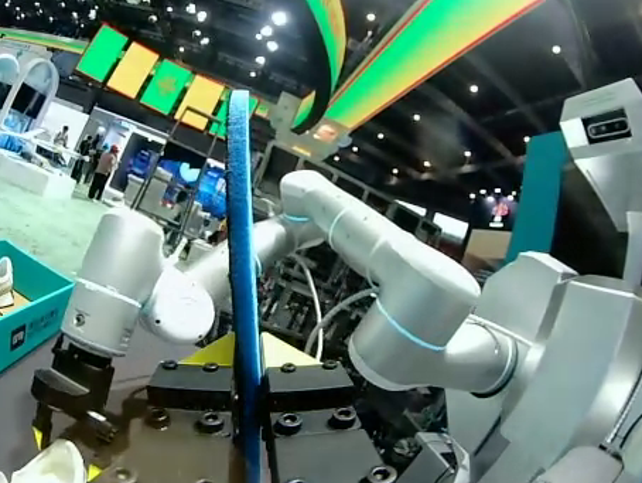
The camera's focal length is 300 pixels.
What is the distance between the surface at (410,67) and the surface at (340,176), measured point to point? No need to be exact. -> ~11ft
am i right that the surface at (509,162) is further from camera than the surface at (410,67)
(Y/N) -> Y
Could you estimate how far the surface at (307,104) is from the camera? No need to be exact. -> ~21ft
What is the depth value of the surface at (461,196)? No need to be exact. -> ~24ft
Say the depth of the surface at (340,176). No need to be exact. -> ~8ft
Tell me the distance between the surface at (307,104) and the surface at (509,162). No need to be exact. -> ~16ft
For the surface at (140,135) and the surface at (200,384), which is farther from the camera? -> the surface at (140,135)
